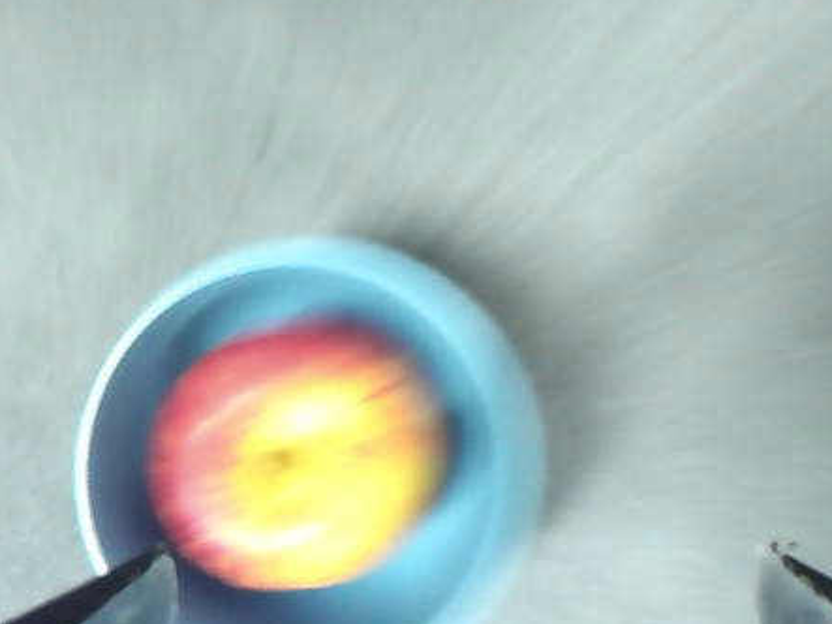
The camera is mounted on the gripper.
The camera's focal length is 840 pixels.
> To line up with the apple at (297, 446), does the gripper go right or left?
Left
> Would the fingertips end up short of the apple at (297, 446) if the gripper moved forward exactly 21 cm?
No
